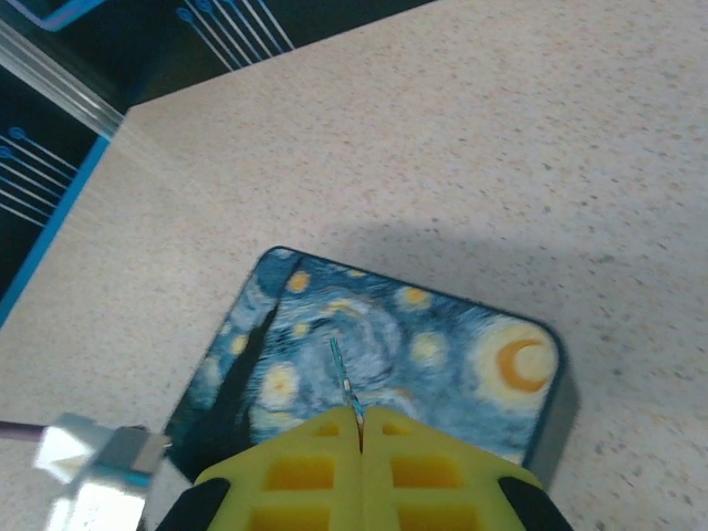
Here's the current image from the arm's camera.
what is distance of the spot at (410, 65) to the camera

The distance between the lens and the spot at (410, 65) is 392 mm.

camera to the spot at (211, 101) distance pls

The spot at (211, 101) sits 572 mm from the camera.

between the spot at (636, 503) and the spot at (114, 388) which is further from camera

Of the two, the spot at (636, 503) and the spot at (114, 388), the farther is the spot at (114, 388).

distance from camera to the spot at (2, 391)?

Measured from the camera, the spot at (2, 391) is 502 mm away.

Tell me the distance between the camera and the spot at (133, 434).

The estimated depth of the spot at (133, 434) from the camera is 189 mm.

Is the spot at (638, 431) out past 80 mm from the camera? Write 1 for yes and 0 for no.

1

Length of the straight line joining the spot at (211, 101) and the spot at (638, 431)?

Straight-line distance, the spot at (211, 101) to the spot at (638, 431): 577 mm.

